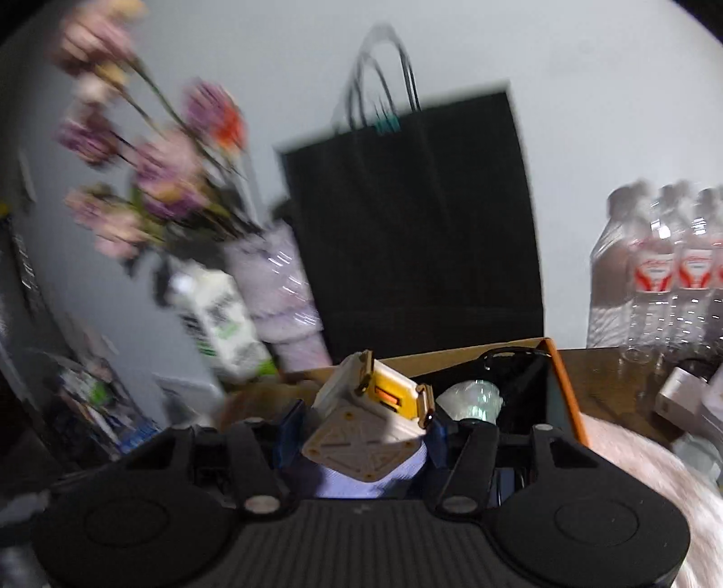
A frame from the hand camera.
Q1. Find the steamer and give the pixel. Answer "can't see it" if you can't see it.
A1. can't see it

Q2. What's the distance to the point at (x=109, y=424) from the camera position in centimetres?
A2. From the lens, the point at (x=109, y=424) is about 130.7 cm away.

Q3. At which pixel can you see an orange-rimmed cardboard box, and how far away, in centimetres? Answer "can't see it" if you can't see it.
A3. (x=561, y=385), 22.6 cm

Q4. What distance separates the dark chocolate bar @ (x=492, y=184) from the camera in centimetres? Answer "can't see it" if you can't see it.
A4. can't see it

